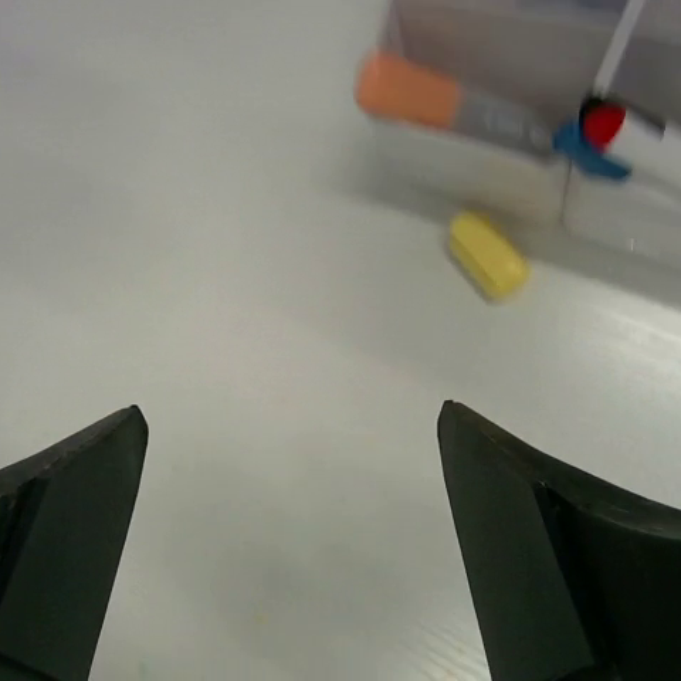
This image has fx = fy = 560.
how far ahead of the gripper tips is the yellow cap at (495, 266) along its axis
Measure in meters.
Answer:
That'd be 0.122 m.
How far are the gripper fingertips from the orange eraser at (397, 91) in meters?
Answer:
My estimate: 0.158 m.
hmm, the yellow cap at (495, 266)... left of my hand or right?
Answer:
My answer: right.
